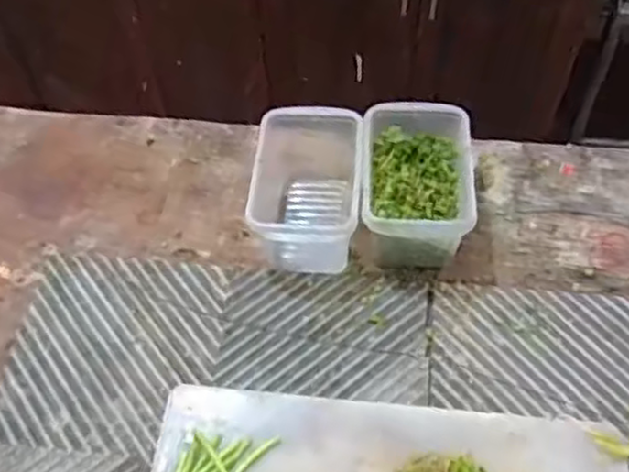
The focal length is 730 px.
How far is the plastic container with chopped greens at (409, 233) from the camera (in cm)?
73.5
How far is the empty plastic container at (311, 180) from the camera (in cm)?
74.1
